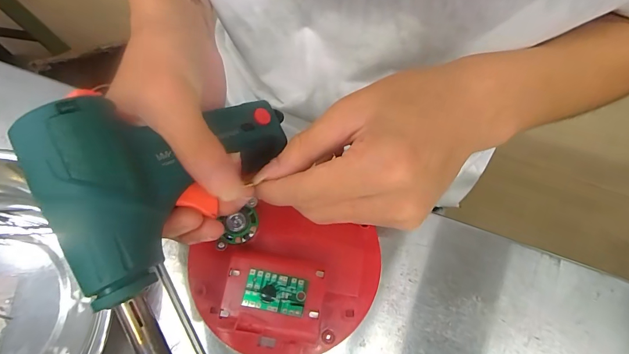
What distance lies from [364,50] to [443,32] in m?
0.06

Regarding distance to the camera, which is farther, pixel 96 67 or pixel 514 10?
pixel 96 67

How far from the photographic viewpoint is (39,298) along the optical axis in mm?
219

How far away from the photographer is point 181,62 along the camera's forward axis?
18.4cm

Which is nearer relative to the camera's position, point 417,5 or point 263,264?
point 263,264

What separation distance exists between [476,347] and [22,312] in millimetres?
564

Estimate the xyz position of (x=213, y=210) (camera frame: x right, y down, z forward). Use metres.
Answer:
(-0.057, 0.019, 0.195)

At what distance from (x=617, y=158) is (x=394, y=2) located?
121.5 centimetres

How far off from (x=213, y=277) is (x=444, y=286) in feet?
1.67

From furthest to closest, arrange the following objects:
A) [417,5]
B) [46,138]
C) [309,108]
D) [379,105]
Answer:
[309,108], [417,5], [379,105], [46,138]

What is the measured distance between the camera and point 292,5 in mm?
278

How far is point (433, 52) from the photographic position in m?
0.28

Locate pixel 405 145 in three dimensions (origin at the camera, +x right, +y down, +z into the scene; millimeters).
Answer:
(39, -14, 154)

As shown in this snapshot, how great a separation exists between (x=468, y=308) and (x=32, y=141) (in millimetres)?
608

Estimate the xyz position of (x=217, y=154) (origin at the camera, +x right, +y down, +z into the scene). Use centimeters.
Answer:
(-4.9, -1.1, 17.5)

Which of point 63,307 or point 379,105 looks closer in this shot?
point 379,105

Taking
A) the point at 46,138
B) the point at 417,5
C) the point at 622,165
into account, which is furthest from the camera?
the point at 622,165

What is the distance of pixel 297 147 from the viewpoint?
0.619 ft

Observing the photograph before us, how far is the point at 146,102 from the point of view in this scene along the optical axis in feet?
0.57

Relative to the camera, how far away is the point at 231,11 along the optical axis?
268 millimetres

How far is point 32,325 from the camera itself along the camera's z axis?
0.21 meters

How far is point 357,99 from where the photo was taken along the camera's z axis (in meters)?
0.19

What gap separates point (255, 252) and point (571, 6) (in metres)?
0.23
